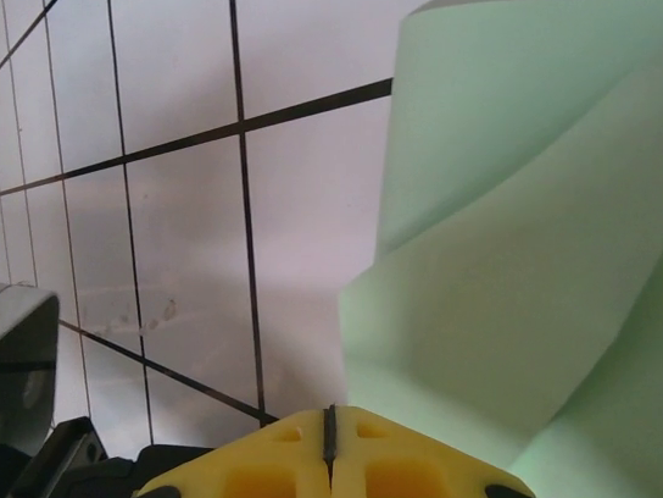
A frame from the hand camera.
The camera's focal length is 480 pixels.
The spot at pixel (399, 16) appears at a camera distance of 4.4 inches.
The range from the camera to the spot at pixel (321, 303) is 5.6 inches.
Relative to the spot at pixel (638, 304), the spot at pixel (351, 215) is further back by 1.8 inches.
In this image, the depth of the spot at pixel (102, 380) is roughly 11.4 inches.
